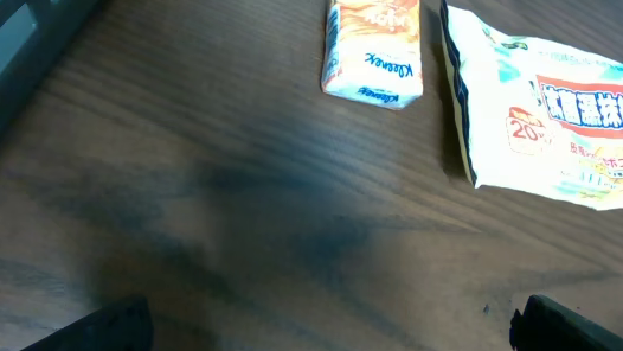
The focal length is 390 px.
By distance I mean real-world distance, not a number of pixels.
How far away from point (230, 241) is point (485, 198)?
15.6 centimetres

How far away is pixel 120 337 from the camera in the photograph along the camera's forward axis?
0.086m

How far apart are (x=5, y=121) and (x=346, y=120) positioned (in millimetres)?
158

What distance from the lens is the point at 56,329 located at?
15.2cm

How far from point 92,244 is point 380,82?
15.8 cm

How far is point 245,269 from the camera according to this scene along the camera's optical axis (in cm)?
17.9

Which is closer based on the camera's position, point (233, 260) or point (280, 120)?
point (233, 260)

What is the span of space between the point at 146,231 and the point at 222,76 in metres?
0.089

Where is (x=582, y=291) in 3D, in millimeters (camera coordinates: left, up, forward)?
(-172, -73, 232)

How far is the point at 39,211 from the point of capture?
163mm

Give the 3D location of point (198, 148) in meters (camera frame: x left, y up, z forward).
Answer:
(0.055, 0.013, 0.191)

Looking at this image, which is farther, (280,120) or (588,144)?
(588,144)

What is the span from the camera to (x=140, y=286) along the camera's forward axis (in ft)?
0.541

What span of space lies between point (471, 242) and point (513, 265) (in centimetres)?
3.1

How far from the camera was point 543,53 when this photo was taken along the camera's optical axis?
24.3 centimetres

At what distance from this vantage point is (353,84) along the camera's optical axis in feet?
0.685

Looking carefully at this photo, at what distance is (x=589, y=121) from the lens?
23.9cm

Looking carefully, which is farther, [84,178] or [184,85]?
[184,85]

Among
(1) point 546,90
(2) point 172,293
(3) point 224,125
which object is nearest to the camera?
(2) point 172,293

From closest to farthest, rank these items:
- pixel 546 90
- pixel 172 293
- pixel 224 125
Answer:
pixel 172 293
pixel 224 125
pixel 546 90

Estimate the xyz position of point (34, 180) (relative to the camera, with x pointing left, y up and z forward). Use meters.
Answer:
(0.116, -0.002, 0.167)

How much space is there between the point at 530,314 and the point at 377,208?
12.7 cm

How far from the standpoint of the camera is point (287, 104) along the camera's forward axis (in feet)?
0.702
